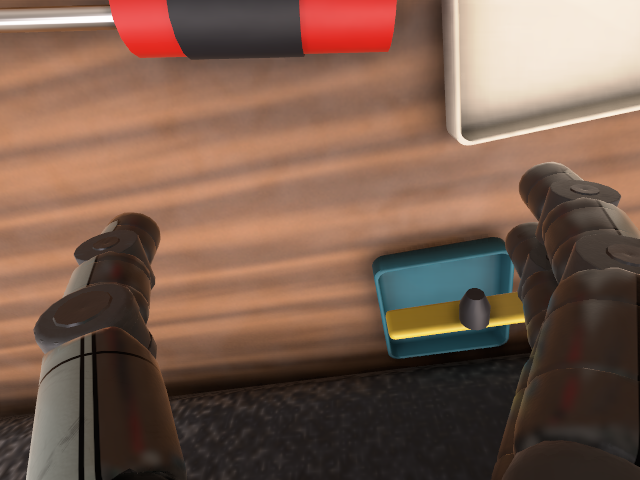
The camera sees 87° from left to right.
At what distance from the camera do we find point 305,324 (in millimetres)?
286

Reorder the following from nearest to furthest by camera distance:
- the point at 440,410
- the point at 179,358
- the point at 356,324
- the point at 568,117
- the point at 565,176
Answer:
the point at 565,176
the point at 568,117
the point at 440,410
the point at 356,324
the point at 179,358

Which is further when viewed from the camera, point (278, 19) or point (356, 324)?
point (356, 324)

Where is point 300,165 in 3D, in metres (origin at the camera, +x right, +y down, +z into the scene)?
(-0.012, -0.047, 0.213)

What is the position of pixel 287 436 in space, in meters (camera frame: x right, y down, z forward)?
(-0.024, 0.143, 0.247)

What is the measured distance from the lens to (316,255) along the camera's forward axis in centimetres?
24.9

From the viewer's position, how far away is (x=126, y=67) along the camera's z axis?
0.187 m

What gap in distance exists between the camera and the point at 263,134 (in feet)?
0.669

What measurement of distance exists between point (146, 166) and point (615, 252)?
23.1cm

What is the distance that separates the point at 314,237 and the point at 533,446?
0.203 metres

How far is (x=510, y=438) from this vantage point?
6.5 cm

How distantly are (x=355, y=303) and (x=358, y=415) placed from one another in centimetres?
8.1

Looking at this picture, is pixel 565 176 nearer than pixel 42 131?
Yes

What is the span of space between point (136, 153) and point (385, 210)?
16.3 cm

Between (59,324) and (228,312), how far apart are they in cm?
21.2

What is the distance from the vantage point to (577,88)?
18.3 cm

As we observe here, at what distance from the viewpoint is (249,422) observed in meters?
0.263

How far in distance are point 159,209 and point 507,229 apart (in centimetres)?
23.8

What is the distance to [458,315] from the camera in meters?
0.175

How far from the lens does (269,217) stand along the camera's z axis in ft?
0.766

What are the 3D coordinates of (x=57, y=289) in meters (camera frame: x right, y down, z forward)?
(-0.211, 0.040, 0.274)

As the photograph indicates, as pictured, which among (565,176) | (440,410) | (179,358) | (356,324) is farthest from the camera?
(179,358)

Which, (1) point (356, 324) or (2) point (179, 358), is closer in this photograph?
(1) point (356, 324)
